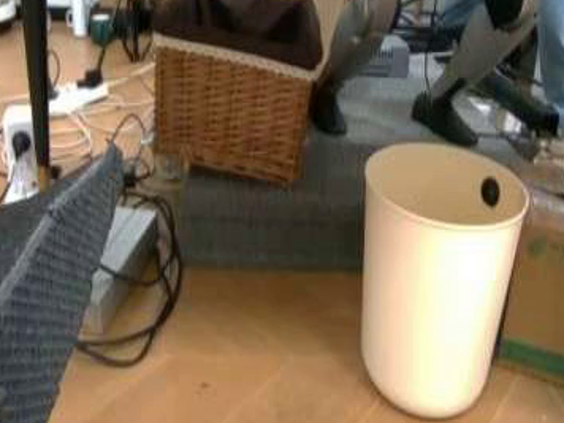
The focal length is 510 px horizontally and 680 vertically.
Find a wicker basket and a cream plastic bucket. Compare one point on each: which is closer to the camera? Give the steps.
Wicker basket: pixel (232, 106), depth ≈ 99.5 cm
Cream plastic bucket: pixel (436, 271), depth ≈ 65.6 cm
Comparison: 65.6 < 99.5
Closer: cream plastic bucket
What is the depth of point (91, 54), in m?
2.205
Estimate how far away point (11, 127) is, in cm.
111.8
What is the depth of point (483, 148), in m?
1.263
